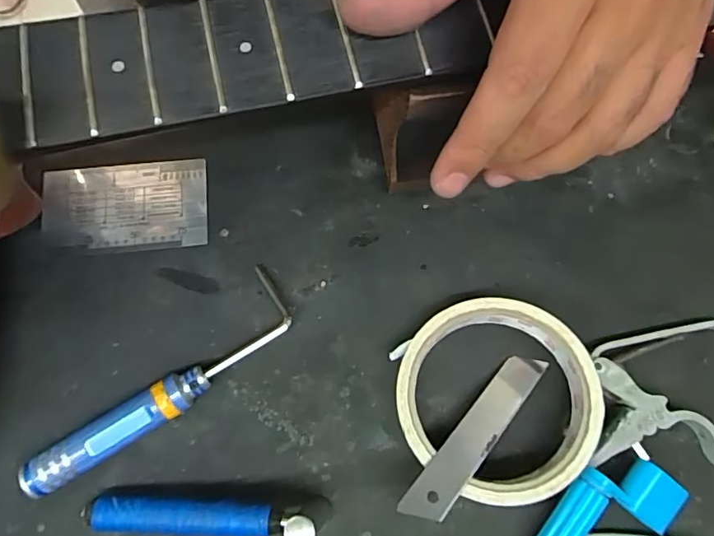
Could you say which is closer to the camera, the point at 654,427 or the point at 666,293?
the point at 654,427

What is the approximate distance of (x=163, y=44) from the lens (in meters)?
0.182

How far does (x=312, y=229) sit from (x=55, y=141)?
13.5 cm

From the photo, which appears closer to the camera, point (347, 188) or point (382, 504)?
point (382, 504)

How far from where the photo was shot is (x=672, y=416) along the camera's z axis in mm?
243

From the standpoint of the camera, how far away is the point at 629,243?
0.280 metres

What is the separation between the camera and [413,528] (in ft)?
0.776

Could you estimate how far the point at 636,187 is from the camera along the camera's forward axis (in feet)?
0.948

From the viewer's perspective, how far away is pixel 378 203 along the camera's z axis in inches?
11.17

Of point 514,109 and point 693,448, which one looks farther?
point 693,448

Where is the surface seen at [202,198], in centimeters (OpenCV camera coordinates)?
(-8.7, -3.9, 28.2)

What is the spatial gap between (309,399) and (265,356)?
0.105 feet

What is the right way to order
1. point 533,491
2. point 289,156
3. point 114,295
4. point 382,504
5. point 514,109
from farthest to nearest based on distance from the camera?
point 289,156 → point 114,295 → point 382,504 → point 533,491 → point 514,109

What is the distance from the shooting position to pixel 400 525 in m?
0.237

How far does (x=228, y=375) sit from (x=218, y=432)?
0.091 feet

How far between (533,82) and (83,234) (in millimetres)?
239

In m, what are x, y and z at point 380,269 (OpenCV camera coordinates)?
(0.013, 0.001, 0.273)

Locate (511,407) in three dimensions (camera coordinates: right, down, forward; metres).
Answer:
(0.076, 0.068, 0.245)

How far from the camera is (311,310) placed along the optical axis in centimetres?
26.5

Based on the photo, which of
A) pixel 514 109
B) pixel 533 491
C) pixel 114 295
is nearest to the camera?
pixel 514 109

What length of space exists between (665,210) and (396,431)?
7.74 inches

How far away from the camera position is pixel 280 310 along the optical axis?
0.259 meters

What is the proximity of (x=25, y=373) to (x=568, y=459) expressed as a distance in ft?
0.872
